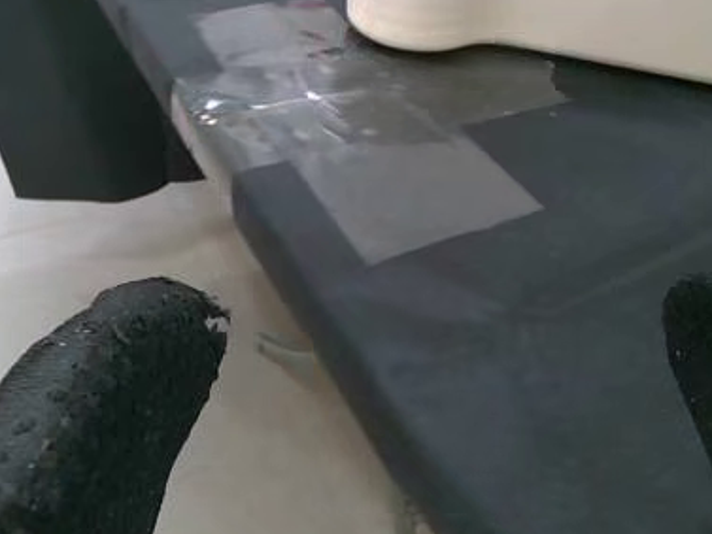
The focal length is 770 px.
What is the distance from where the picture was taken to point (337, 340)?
0.587ft

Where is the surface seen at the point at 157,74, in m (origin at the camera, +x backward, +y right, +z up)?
(-0.272, -0.071, 0.068)

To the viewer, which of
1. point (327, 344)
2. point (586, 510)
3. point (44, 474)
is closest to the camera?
point (44, 474)

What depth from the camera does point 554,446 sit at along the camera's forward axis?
0.513ft

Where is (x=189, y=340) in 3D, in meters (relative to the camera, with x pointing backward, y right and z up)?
(-0.095, -0.020, -0.009)

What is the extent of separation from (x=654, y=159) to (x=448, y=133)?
65 mm

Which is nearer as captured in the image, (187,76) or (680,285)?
(680,285)

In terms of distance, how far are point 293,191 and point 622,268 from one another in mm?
91

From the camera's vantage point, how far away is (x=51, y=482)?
0.063 meters

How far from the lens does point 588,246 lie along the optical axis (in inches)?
8.08

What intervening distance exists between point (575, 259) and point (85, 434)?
0.157 metres

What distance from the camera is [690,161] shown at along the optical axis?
236mm

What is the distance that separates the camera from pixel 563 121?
0.249 metres

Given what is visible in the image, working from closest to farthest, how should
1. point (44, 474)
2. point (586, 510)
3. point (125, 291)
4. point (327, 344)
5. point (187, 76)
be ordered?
point (44, 474) < point (125, 291) < point (586, 510) < point (327, 344) < point (187, 76)

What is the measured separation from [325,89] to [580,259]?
4.22 inches

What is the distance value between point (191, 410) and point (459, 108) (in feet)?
0.584

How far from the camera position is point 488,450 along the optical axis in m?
0.155

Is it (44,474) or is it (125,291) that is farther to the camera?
(125,291)

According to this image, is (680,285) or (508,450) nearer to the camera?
(680,285)

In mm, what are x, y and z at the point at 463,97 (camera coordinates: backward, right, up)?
(-259, 36, 58)

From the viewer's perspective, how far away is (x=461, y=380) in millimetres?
169

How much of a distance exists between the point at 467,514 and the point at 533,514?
12 mm

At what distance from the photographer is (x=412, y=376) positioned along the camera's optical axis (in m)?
0.170
